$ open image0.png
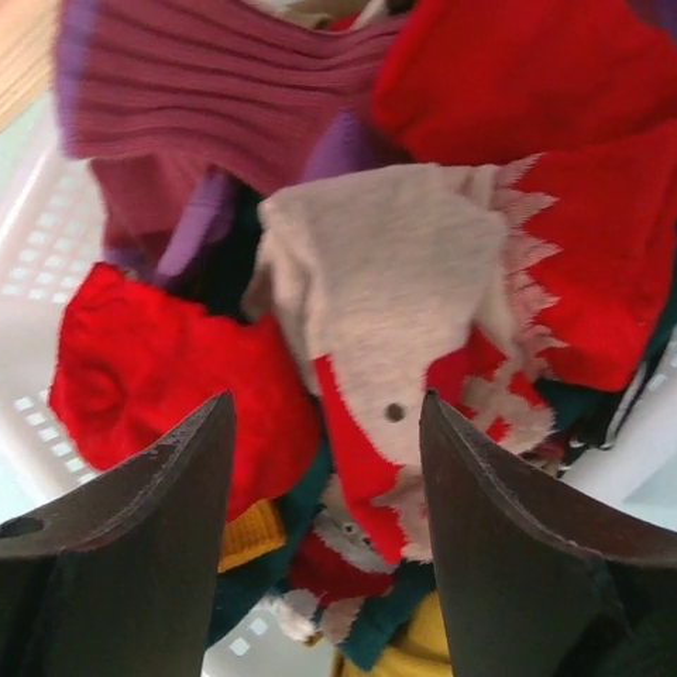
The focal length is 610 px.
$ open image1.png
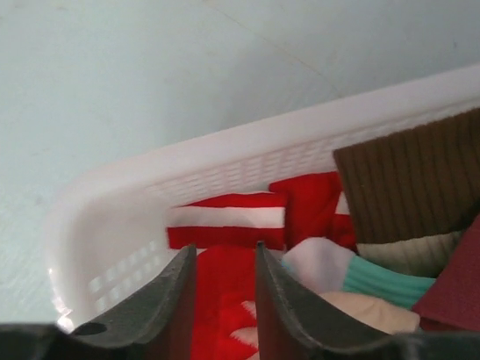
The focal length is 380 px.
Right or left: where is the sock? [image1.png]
Right.

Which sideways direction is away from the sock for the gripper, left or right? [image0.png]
Right.

